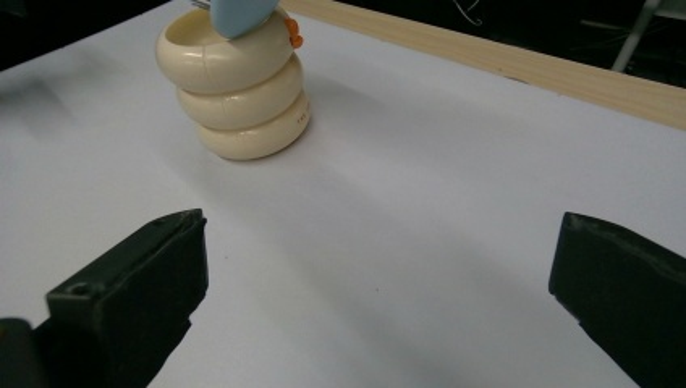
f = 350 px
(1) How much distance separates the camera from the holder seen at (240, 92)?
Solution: Approx. 25.0 cm.
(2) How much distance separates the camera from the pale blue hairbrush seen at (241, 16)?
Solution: Approx. 21.2 cm.
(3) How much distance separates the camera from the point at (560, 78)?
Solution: Approx. 35.2 cm.
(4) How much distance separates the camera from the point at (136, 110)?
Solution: Approx. 37.9 cm.
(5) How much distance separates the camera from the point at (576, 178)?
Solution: Approx. 24.3 cm.
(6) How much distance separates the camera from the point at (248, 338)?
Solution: Approx. 20.0 cm.
